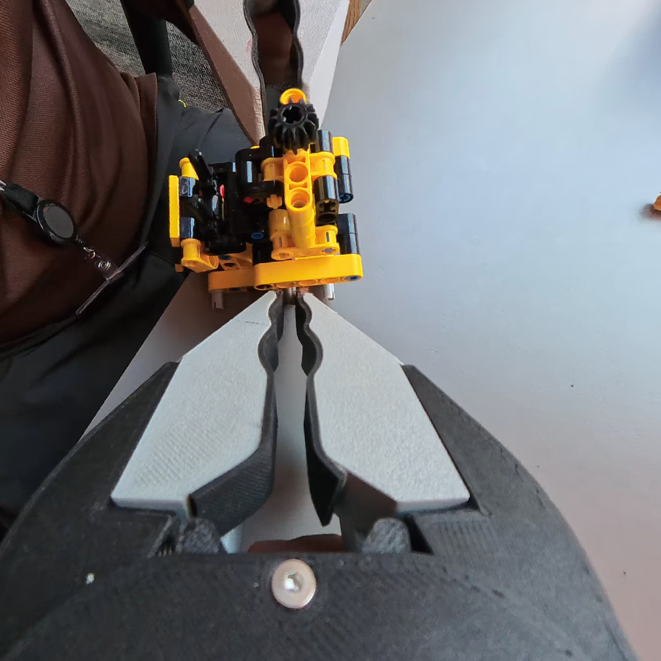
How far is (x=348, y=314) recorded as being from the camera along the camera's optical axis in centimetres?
16.1

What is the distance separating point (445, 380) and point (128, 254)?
0.304m

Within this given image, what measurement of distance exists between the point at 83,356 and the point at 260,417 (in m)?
0.291

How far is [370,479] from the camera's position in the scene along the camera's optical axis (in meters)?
0.069

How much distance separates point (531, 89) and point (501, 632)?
0.231 metres

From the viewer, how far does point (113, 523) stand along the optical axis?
0.186ft

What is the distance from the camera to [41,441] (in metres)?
0.268

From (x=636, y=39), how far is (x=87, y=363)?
41.2 cm

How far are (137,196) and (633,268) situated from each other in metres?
0.351

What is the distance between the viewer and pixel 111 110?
284mm

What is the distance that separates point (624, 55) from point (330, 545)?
0.272m

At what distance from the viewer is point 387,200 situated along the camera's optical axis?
0.582ft

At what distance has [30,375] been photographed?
0.895ft

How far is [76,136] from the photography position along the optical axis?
0.251 m

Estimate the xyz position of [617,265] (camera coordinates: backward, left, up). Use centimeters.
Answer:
(-17.2, -12.0, 2.8)

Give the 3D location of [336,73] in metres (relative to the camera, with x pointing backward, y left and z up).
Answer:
(-0.198, -0.001, 0.137)

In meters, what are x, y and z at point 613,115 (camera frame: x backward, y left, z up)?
(-0.194, -0.133, 0.103)

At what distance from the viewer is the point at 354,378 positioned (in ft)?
0.303
